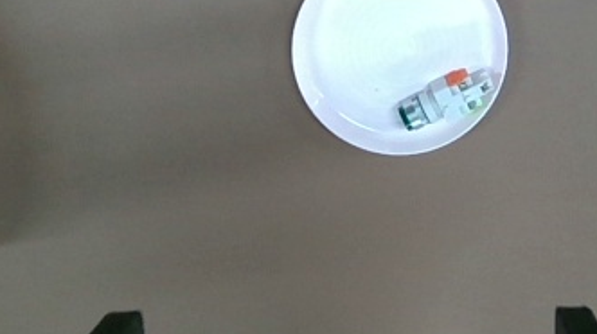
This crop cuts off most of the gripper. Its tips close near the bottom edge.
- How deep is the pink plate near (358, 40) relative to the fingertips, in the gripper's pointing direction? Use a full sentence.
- Counting only the direction the gripper points, the pink plate near (358, 40) is ahead of the jaw tips by 45 centimetres.
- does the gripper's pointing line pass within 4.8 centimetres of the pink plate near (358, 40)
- Yep.
